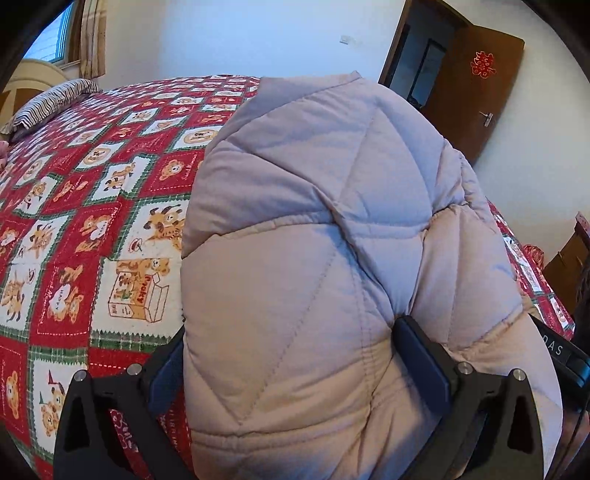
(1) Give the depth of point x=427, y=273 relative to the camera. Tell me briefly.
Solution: Along the camera's viewing axis, point x=427, y=273 is 0.11 meters out.
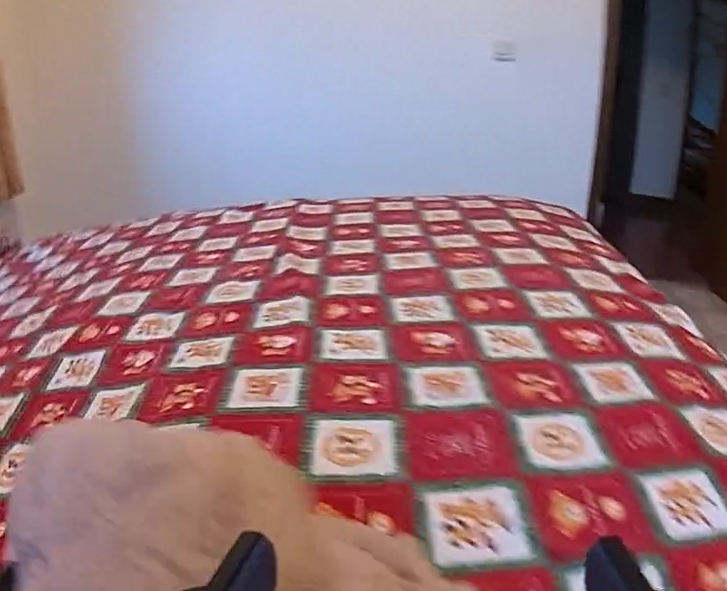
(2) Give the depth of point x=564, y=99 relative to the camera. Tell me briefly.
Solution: Along the camera's viewing axis, point x=564, y=99 is 1.96 meters out.
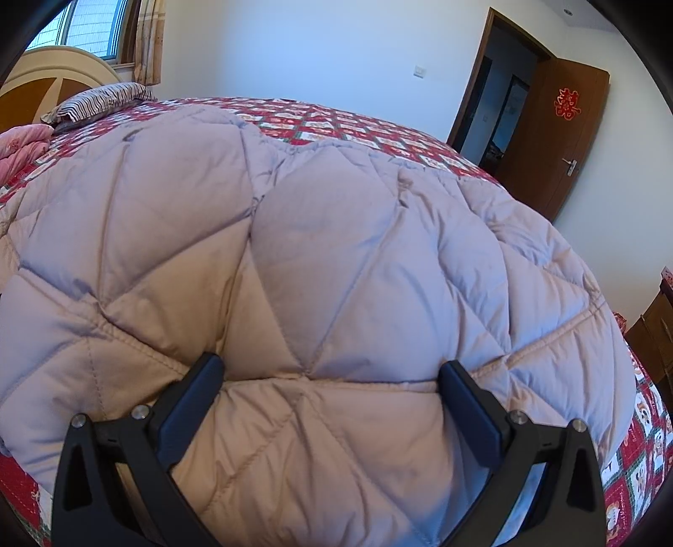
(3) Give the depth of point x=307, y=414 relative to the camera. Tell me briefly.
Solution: Along the camera's viewing axis, point x=307, y=414 is 0.08 meters out.
